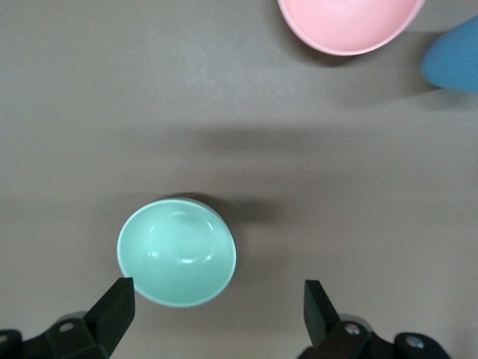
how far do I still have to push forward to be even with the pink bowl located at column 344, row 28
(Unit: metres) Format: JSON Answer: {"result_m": 0.152}
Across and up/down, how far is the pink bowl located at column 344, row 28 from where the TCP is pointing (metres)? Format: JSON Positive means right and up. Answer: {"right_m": 0.118, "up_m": 0.199}
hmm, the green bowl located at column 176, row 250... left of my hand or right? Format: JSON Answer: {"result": "left"}
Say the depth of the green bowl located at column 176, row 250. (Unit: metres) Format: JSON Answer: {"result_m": 0.374}
